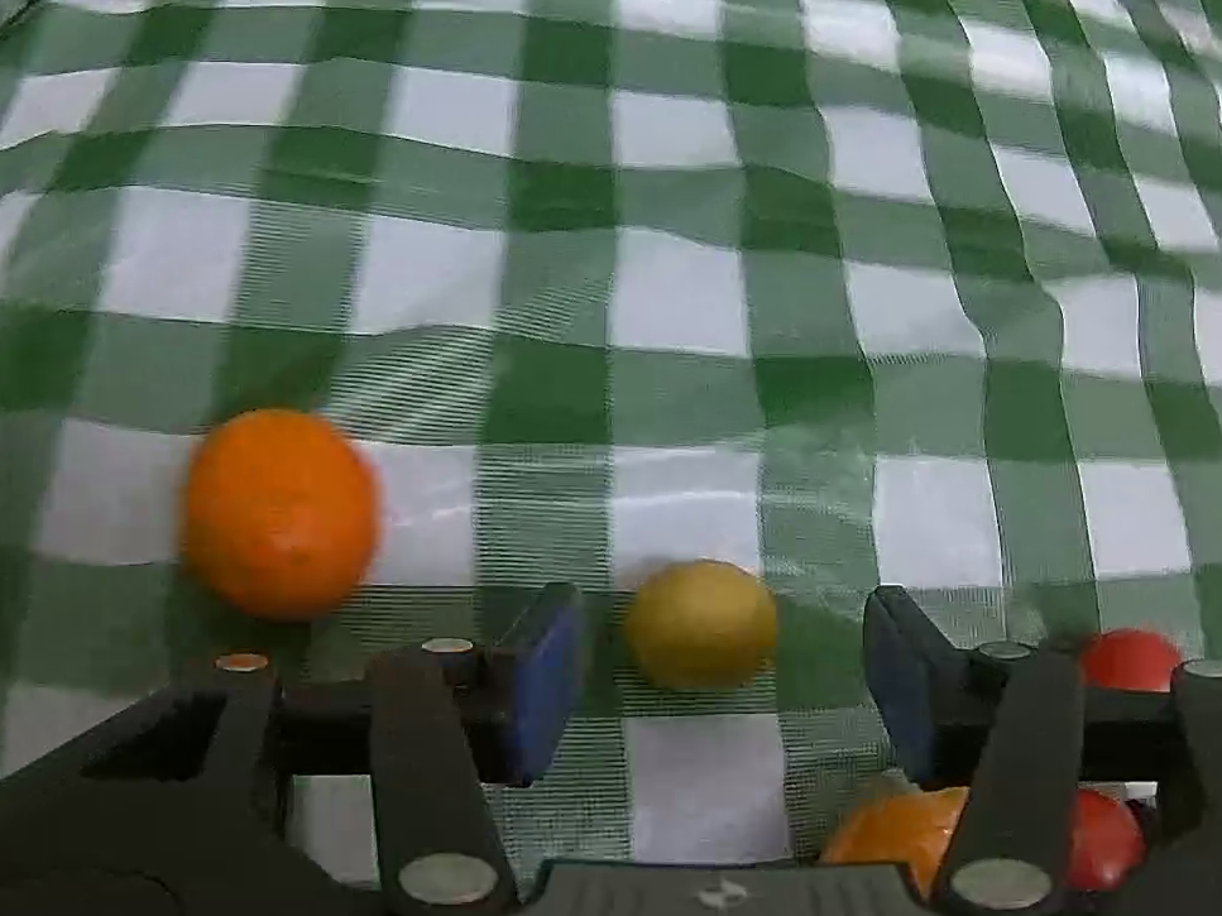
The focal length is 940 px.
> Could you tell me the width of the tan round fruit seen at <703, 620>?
approx. 3.0 centimetres
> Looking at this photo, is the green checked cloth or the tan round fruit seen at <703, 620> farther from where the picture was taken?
the green checked cloth
